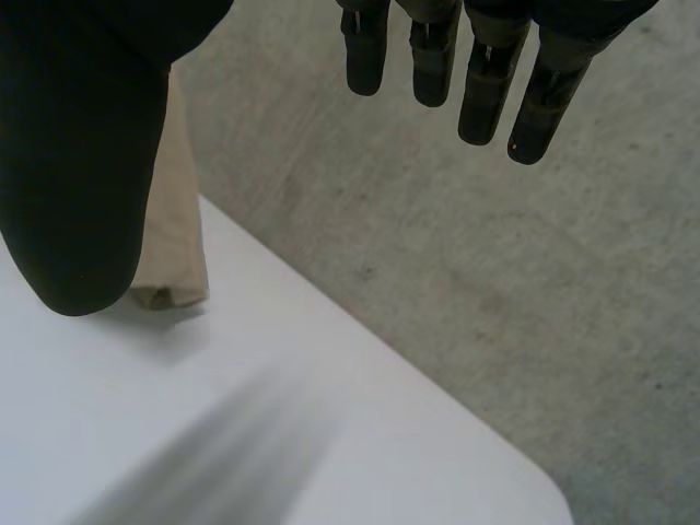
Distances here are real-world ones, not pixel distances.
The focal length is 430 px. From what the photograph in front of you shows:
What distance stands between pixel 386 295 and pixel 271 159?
29.5 centimetres

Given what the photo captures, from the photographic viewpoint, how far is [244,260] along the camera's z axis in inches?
25.05

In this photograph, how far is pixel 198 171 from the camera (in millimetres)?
758

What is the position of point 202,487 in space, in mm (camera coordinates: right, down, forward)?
(-101, 162, 303)

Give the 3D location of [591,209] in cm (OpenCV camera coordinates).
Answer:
(34.2, -6.9, 59.7)

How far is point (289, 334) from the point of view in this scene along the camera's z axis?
0.53 meters

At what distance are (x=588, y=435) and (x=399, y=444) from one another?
1.147ft

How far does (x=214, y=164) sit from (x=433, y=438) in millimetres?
556

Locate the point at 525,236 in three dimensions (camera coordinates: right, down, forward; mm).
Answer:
(261, -32, 627)

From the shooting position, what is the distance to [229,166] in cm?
74.1

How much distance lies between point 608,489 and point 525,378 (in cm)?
20.6

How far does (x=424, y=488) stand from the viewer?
0.45 meters

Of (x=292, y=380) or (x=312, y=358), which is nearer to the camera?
(x=292, y=380)

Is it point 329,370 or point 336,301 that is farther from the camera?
point 336,301

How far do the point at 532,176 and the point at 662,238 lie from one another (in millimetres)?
189

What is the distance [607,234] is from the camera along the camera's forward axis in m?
0.60

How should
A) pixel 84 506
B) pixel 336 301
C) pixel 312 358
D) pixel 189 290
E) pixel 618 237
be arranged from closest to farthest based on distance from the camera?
1. pixel 84 506
2. pixel 189 290
3. pixel 312 358
4. pixel 618 237
5. pixel 336 301

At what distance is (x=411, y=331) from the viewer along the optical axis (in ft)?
2.28

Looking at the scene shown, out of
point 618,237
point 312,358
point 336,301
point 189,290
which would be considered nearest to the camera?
point 189,290

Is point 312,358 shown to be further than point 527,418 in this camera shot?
No

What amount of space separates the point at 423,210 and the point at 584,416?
0.39 metres

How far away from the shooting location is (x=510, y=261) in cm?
63.8

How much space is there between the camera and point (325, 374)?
505 mm
